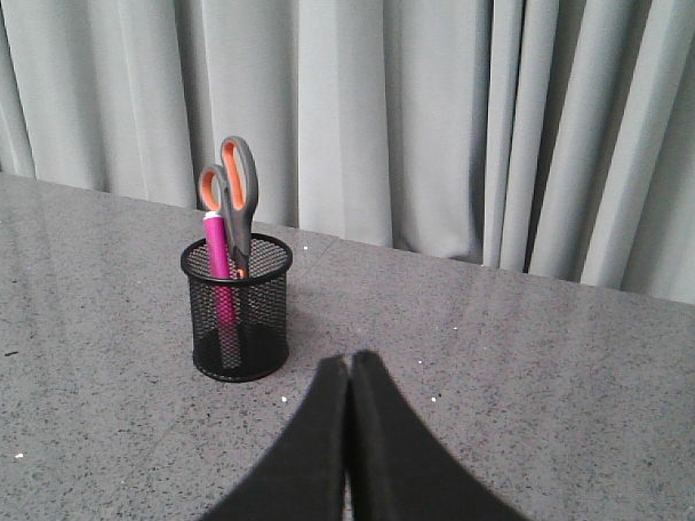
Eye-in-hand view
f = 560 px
How far is it from the spot at 26,102 over to the spot at 615,1, in mm? Digits only.
743
What depth does the camera see the spot at 26,102 at, in mm? Digits only.
775
Which of these is closer to the viewer: the spot at 608,83 or the spot at 0,69?
spot at 608,83
Under 1000 mm from the camera, the spot at 470,325? Yes or no?
Yes.
Q: distance between the spot at 608,83 and the spot at 0,69, in mm? Digits only.
769
What is the distance between the camera and the spot at 305,101, in mm? Digits only.
673
Are the camera and the spot at 615,1 separated by more than 900 mm? Yes or no?
No.
What's the depth to the spot at 557,389, in mm? Digits only.
481
